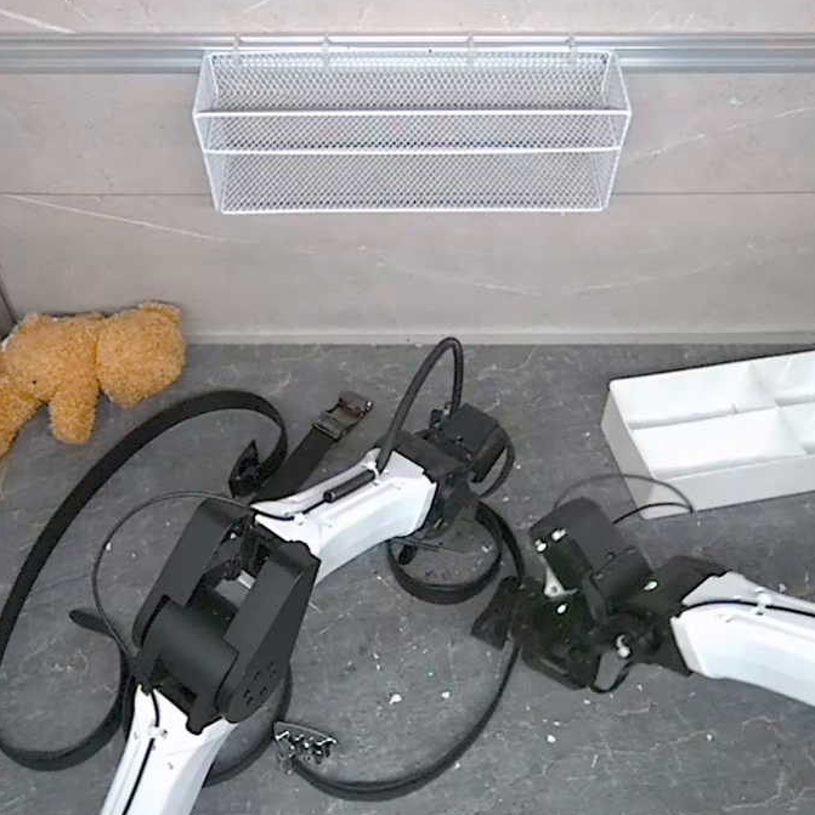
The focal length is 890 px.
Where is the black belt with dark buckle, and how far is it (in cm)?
(270, 471), 107.3 cm
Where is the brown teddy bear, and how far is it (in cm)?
(125, 355), 108.1 cm
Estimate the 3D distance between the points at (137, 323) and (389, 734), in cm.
58.1
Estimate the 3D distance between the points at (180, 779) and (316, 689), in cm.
31.6
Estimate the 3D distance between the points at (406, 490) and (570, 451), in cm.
46.3
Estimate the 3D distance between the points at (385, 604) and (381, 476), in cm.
32.5
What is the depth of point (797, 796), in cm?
85.3
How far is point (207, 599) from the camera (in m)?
0.601
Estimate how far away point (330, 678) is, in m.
0.927
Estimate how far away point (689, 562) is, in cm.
67.5
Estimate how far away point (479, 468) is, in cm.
84.0
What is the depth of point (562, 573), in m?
0.733
